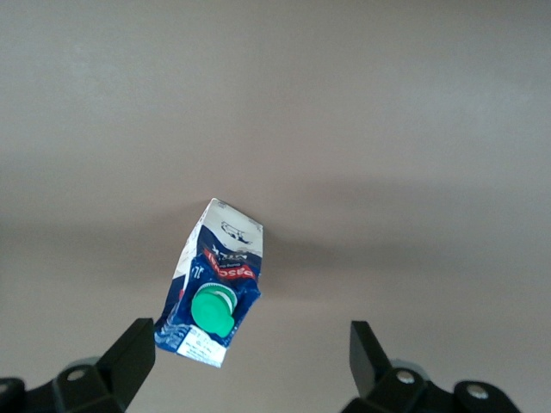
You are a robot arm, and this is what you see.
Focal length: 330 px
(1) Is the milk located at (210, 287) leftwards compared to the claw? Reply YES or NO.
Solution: YES
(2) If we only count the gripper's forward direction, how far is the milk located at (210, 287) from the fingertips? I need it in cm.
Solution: 8.6 cm
